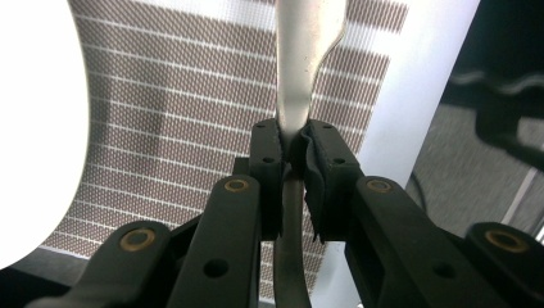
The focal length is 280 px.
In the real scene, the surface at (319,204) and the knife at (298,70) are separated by 4.2 cm, point to point.
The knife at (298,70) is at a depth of 8.9 cm.
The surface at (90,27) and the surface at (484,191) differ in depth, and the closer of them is the surface at (90,27).
